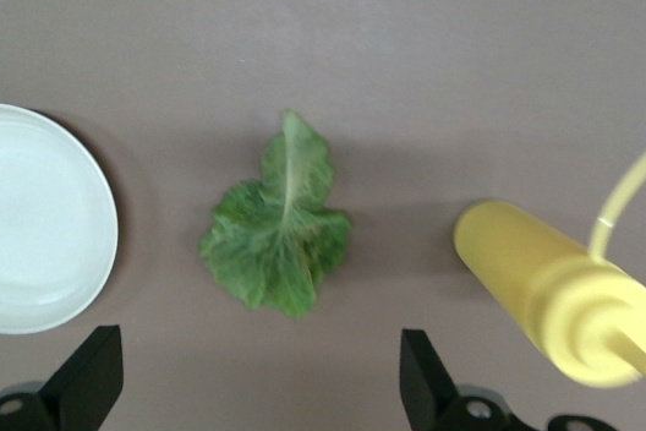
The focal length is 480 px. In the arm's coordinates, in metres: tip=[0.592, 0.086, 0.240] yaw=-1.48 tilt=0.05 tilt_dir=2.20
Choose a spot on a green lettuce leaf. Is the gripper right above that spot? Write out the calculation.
Green lettuce leaf: at (273, 243)
Spot straight below the gripper: (292, 203)
Error right in the picture ≈ -0.016 m
Error up in the picture ≈ -0.033 m
Picture right, in the arm's axes = (cos(yaw), sin(yaw)) = (cos(-1.48), sin(-1.48)) = (0.091, -0.996)
Picture up, in the arm's axes = (-sin(yaw), cos(yaw)) = (0.996, 0.091)
Move = error right × picture right + error up × picture up = -0.016 × (0.091, -0.996) + (-0.033) × (0.996, 0.091) = (-0.034, 0.013) m
Goal = tip + move = (0.592, 0.086) + (-0.034, 0.013) = (0.558, 0.099) m
Length of the move = √((-0.034)² + 0.013²) = 0.036 m
Lined up (within 0.02 m)? 0.036 ≥ 0.02, so no
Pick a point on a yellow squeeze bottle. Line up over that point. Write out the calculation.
Yellow squeeze bottle: at (594, 320)
Spot straight below the gripper: (292, 203)
Error right in the picture ≈ 0.156 m
Error up in the picture ≈ -0.027 m
Picture right, in the arm's axes = (cos(yaw), sin(yaw)) = (cos(-1.48), sin(-1.48)) = (0.091, -0.996)
Picture up, in the arm's axes = (-sin(yaw), cos(yaw)) = (0.996, 0.091)
Move = error right × picture right + error up × picture up = 0.156 × (0.091, -0.996) + (-0.027) × (0.996, 0.091) = (-0.013, -0.158) m
Goal = tip + move = (0.592, 0.086) + (-0.013, -0.158) = (0.579, -0.072) m
Length of the move = √((-0.013)² + (-0.158)²) = 0.159 m
Lined up to begin with (within 0.02 m)? 0.159 ≥ 0.02, so no
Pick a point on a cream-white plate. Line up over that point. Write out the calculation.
Cream-white plate: at (9, 212)
Spot straight below the gripper: (292, 203)
Error right in the picture ≈ -0.247 m
Error up in the picture ≈ -0.010 m
Picture right, in the arm's axes = (cos(yaw), sin(yaw)) = (cos(-1.48), sin(-1.48)) = (0.091, -0.996)
Picture up, in the arm's axes = (-sin(yaw), cos(yaw)) = (0.996, 0.091)
Move = error right × picture right + error up × picture up = -0.247 × (0.091, -0.996) + (-0.010) × (0.996, 0.091) = (-0.032, 0.245) m
Goal = tip + move = (0.592, 0.086) + (-0.032, 0.245) = (0.560, 0.331) m
Length of the move = √((-0.032)² + 0.245²) = 0.247 m
Lined up to begin with (within 0.02 m)? 0.247 ≥ 0.02, so no
